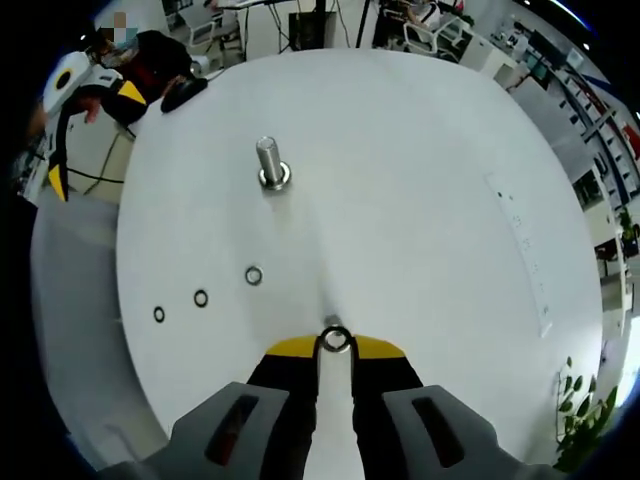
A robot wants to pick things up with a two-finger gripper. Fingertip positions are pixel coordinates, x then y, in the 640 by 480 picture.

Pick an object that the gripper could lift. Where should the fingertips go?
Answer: [[251, 168], [290, 157]]

